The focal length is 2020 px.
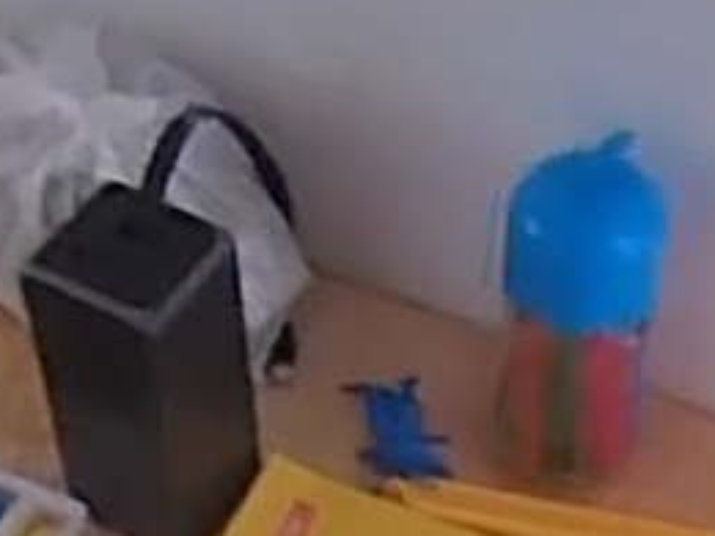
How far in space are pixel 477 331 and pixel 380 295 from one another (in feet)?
0.13

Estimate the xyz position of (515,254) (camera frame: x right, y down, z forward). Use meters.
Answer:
(0.050, -0.004, 0.644)

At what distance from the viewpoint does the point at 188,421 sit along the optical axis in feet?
2.19

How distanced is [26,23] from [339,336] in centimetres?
16.2

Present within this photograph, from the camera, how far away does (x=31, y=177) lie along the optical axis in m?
0.71

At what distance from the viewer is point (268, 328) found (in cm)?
72.2

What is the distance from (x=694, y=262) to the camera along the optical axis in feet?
2.32

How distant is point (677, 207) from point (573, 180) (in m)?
0.07

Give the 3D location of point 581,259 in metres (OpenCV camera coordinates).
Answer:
(0.070, -0.003, 0.631)

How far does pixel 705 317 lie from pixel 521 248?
0.349ft

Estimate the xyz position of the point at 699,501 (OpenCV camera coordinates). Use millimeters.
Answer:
(120, 82, 699)

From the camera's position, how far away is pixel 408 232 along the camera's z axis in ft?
2.47

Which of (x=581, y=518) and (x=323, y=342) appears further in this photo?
(x=323, y=342)

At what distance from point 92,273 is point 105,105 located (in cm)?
9.3

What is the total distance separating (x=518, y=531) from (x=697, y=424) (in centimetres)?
8.1

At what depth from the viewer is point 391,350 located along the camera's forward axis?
750 mm

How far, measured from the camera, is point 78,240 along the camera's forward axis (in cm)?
63.8

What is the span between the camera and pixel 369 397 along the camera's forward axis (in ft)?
2.43

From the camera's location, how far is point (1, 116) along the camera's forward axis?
0.70 m
